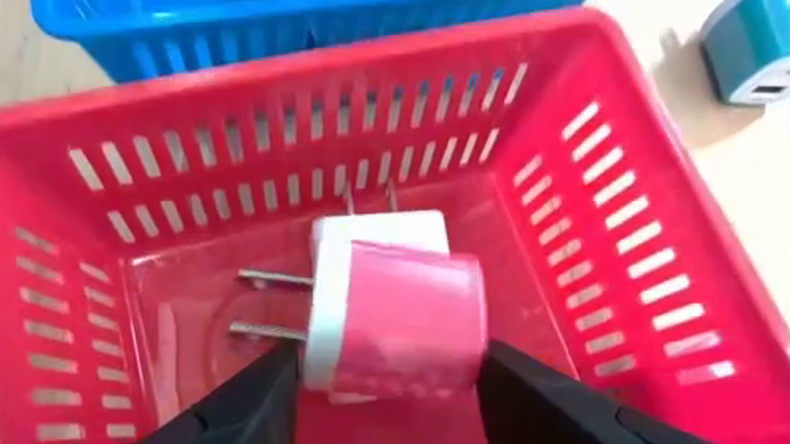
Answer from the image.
Operator: In this photo, which way must the pink plug block at x=402, y=323 travel vertically to reach the red tray at x=50, y=173: up or down?
Robot: up
Operator: Looking at the gripper camera image, is the pink plug block at x=402, y=323 wider than 2 cm? Yes or no?
Robot: yes
Operator: Please say whether the pink plug block at x=402, y=323 appears left or right of the red tray at x=50, y=173 in the photo.
Robot: right
